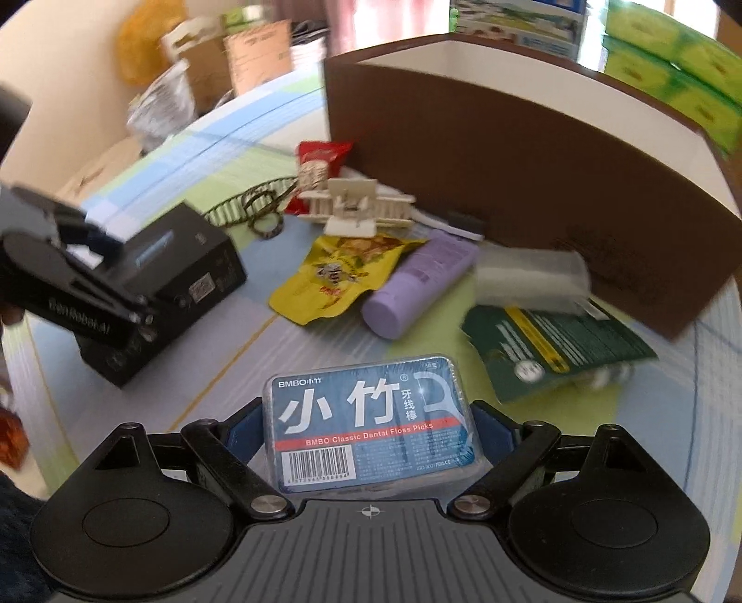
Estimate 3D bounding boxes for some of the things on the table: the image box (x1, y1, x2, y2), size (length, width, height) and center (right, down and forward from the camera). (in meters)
- dark green packet: [461, 302, 657, 403]; [0.104, 0.067, 0.039]; [0.107, 0.021, 0.179] m
- yellow snack packet: [269, 233, 425, 325]; [0.084, 0.065, 0.032]; [-0.019, -0.021, 0.222] m

